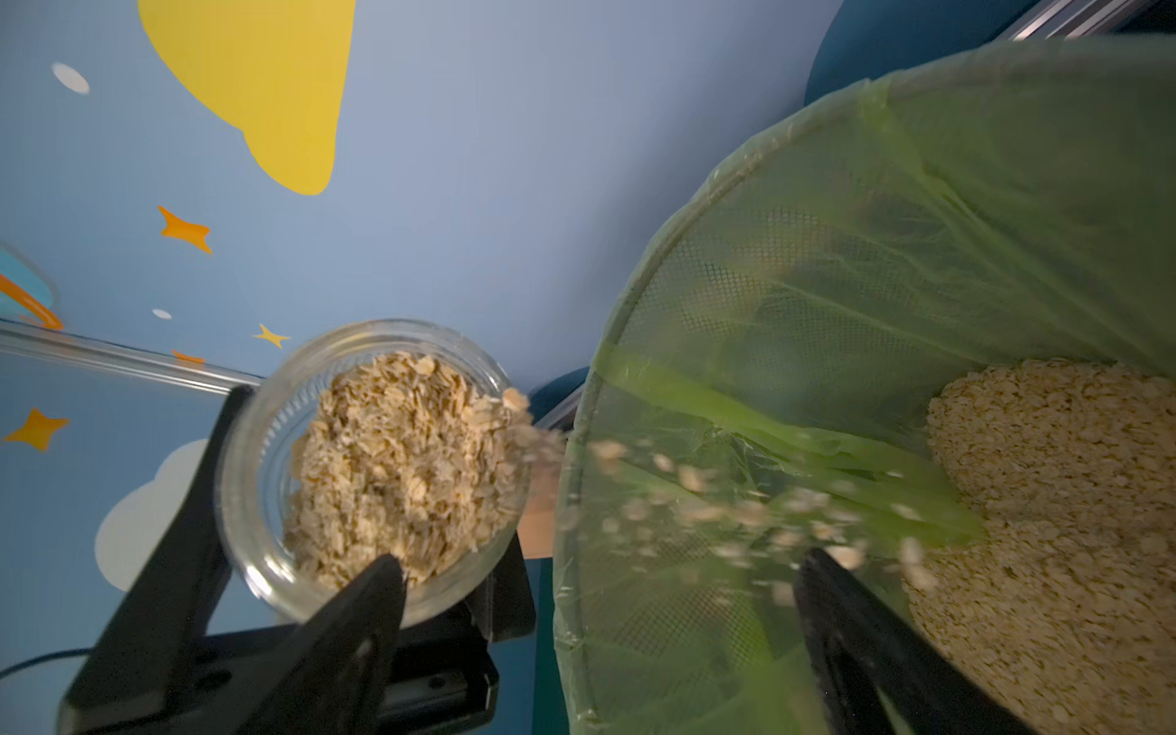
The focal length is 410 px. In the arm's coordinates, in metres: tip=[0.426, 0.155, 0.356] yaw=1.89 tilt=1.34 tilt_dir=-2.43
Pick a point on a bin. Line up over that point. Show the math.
Bin: at (643, 299)
Spot straight below the gripper: (1086, 640)
Gap right in the image ≈ -0.043 m
Gap up in the image ≈ 0.147 m
Image right, in the arm's axes = (cos(yaw), sin(yaw)) = (cos(1.89), sin(1.89)) = (-0.314, 0.949)
Image up, in the arm's axes = (-sin(yaw), cos(yaw)) = (-0.949, -0.314)
Move = gap right · image right + gap up · image up = -0.043 · (-0.314, 0.949) + 0.147 · (-0.949, -0.314) = (-0.126, -0.087) m
Goal = tip + move = (0.426, 0.155) + (-0.126, -0.087) = (0.300, 0.068) m
Distance to move = √((-0.126)² + (-0.087)²) = 0.153 m
Lined up to begin with (within 0.02 m)? 0.153 ≥ 0.02, so no
